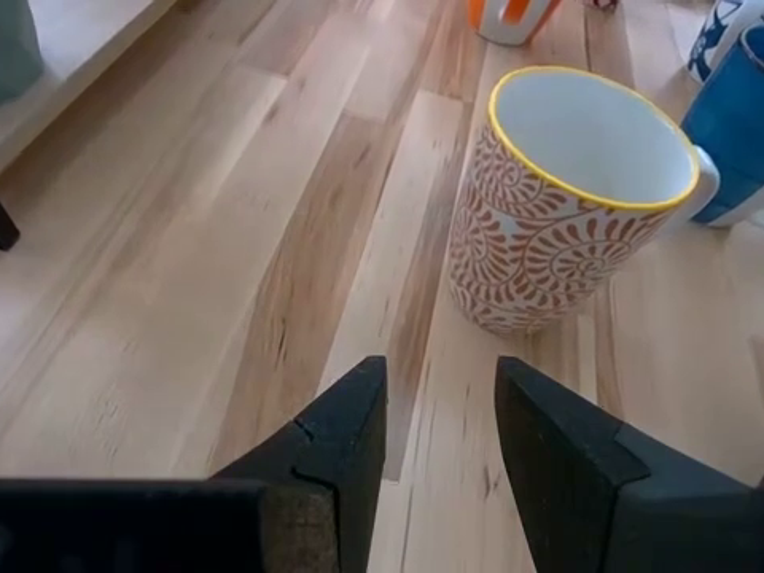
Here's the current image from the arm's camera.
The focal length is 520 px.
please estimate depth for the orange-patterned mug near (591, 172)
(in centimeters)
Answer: Its depth is about 24.5 centimeters.
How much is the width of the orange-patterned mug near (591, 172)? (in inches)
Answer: It's about 4.4 inches across.
